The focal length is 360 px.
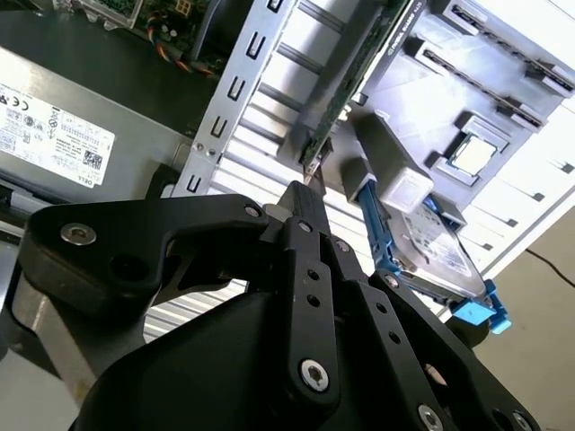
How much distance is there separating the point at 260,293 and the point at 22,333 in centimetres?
5.2

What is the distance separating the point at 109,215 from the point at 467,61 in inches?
13.42

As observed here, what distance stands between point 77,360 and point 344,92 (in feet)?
0.872

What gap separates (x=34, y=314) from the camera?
0.070 meters

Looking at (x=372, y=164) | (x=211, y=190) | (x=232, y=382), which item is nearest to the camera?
(x=232, y=382)

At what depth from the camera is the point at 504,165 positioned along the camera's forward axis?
37.5cm

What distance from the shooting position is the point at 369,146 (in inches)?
12.51

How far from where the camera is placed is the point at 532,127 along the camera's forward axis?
32.4 cm

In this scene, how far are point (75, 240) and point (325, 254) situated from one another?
0.076 meters

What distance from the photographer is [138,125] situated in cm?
20.0

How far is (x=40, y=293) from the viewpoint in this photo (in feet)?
0.222

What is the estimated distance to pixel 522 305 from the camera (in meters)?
1.608

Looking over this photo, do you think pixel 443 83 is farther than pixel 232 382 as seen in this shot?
Yes

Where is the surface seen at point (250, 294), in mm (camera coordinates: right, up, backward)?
(-9, -19, -87)

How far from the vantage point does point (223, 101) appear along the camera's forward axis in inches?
6.96

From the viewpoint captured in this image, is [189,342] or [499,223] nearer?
[189,342]

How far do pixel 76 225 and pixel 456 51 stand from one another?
1.119 ft

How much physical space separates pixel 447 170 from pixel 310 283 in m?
0.324

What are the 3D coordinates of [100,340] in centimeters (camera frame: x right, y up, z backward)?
(-3.4, -2.3, -6.4)

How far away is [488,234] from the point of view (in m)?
0.425

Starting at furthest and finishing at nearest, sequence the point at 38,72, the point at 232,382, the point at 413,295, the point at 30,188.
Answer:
1. the point at 30,188
2. the point at 38,72
3. the point at 413,295
4. the point at 232,382

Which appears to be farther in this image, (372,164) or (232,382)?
(372,164)

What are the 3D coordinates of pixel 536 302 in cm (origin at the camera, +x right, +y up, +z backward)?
(113.7, -39.7, -159.7)
